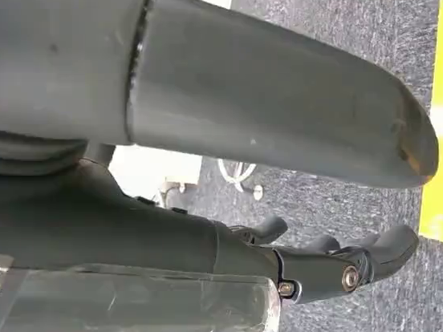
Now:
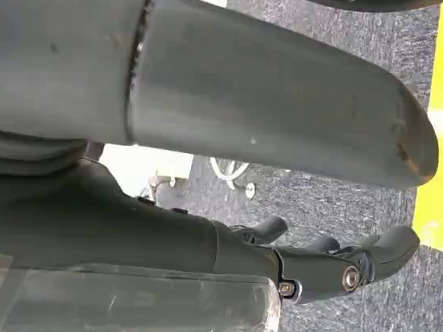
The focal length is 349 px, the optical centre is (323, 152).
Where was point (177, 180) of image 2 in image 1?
[187, 185]
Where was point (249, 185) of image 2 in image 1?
[257, 187]
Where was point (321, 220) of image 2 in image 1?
[329, 218]
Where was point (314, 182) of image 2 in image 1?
[321, 181]
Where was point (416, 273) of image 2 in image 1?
[425, 267]
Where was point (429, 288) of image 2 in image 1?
[439, 281]
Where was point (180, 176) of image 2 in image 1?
[189, 181]
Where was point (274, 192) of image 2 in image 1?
[281, 193]
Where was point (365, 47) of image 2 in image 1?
[367, 45]
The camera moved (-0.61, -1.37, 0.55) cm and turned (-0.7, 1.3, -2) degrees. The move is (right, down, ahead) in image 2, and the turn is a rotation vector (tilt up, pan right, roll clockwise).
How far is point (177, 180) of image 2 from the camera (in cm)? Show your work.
In image 1: (187, 185)
Lens distortion: small
With the camera's turn undone = (187, 185) rotated by (0.7, -1.3, 2) degrees = (177, 176)
Shift in y = 176 - 180 = -4 px, too small to triangulate
Depth: about 151.2 cm
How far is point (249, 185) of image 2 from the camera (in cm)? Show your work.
In image 1: (257, 187)
Lens distortion: small
With the camera's turn undone = (257, 187) rotated by (0.7, -1.3, 2) degrees = (248, 180)
Shift in y = 180 - 185 = -5 px, too small to triangulate
Depth: about 113.0 cm
